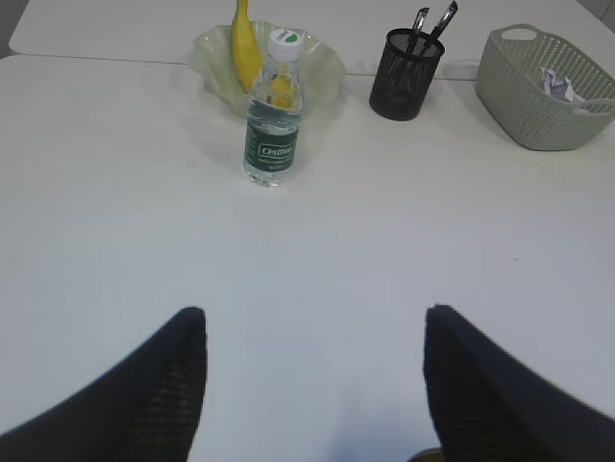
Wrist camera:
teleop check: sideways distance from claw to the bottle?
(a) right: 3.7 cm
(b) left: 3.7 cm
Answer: b
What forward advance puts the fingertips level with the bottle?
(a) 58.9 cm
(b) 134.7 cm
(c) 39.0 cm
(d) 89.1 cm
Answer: c
